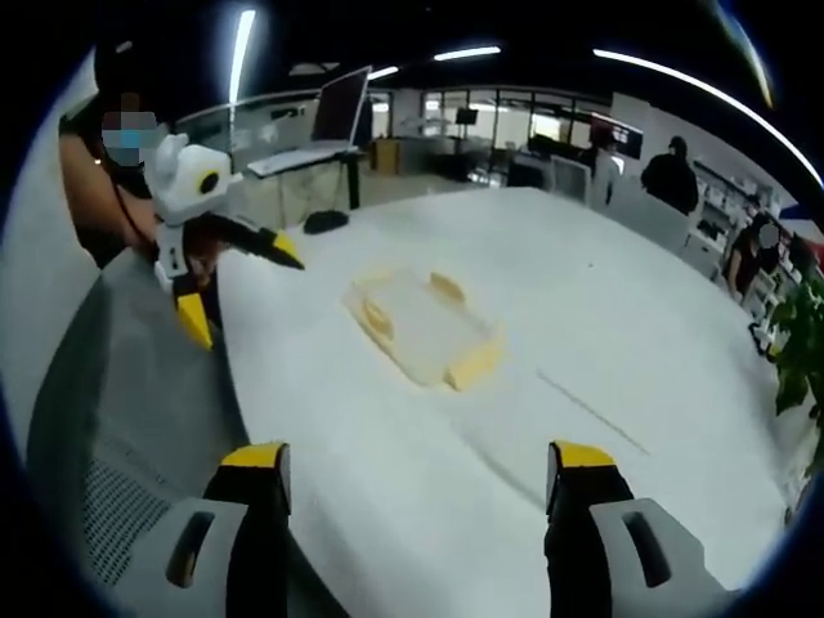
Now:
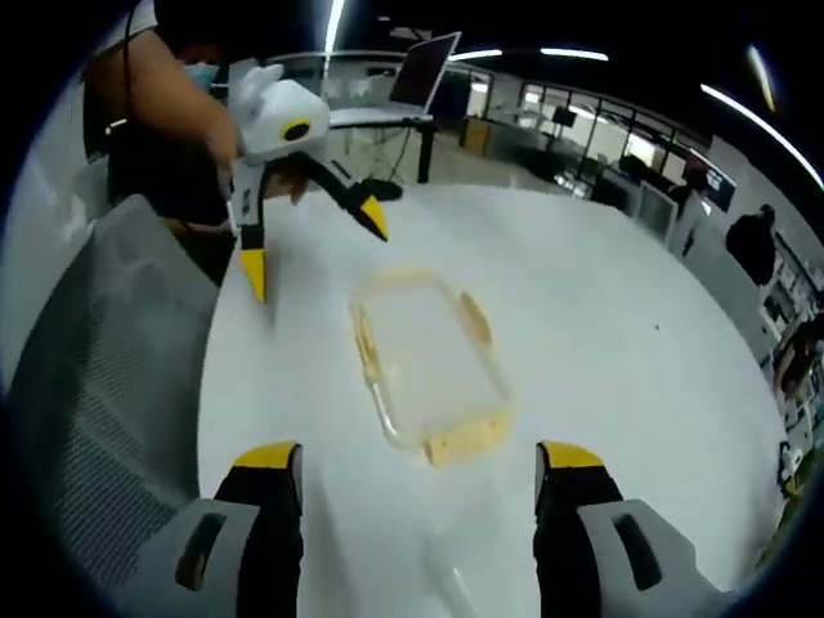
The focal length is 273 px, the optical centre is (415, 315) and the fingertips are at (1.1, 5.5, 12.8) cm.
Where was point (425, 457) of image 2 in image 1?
[449, 387]
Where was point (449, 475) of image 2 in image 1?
[472, 393]
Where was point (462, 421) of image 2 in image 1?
[465, 357]
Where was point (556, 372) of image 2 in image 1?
[521, 309]
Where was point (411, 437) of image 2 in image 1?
[433, 377]
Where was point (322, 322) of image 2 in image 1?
[325, 323]
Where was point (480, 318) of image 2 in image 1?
[451, 285]
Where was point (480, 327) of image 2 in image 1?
[452, 291]
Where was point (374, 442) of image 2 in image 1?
[402, 388]
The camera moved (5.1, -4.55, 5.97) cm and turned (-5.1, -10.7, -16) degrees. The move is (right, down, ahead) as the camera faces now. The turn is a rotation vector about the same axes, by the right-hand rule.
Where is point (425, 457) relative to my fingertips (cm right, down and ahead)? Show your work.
Match in image 1: (449, 387)
Lens distortion: too large to triangulate
Depth by eye ≈ 17.5 cm
Right of the camera ≈ 0.7 cm
Down from the camera ≈ 10.1 cm
From the fingertips = (right, down, depth) - fingertips = (0.7, 10.1, 17.5) - (1.1, 5.5, 12.8) = (-0.4, 4.6, 4.7) cm
Between the fingers? no
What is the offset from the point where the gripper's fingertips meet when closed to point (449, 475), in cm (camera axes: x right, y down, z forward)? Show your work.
Match in image 1: (472, 393)
Lens distortion: too large to triangulate
Depth by eye ≈ 16.6 cm
Right of the camera ≈ 2.4 cm
Down from the camera ≈ 11.2 cm
From the fingertips = (right, down, depth) - fingertips = (2.4, 11.2, 16.6) - (1.1, 5.5, 12.8) = (1.3, 5.7, 3.8) cm
Between the fingers? no
